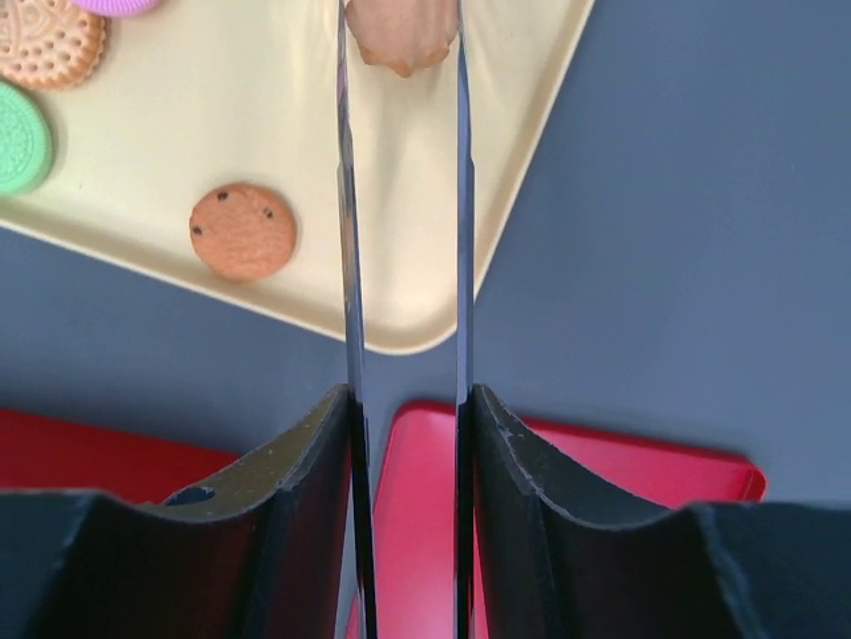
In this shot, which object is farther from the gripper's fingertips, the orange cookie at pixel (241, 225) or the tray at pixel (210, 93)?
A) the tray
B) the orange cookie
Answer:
A
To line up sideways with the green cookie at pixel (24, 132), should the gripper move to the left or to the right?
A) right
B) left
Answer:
B
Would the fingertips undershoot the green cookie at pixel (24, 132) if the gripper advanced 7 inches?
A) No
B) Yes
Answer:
A
